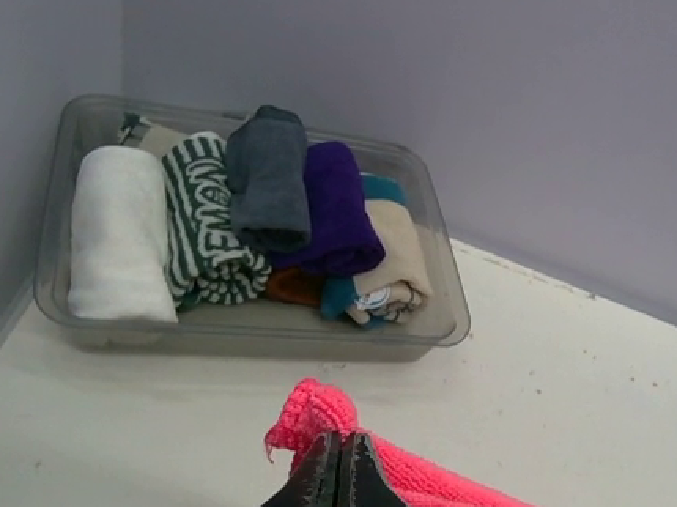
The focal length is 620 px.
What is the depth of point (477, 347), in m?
0.765
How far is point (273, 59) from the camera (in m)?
0.713
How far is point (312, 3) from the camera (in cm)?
65.8
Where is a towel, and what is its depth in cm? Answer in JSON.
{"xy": [120, 213], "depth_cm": 57.7}
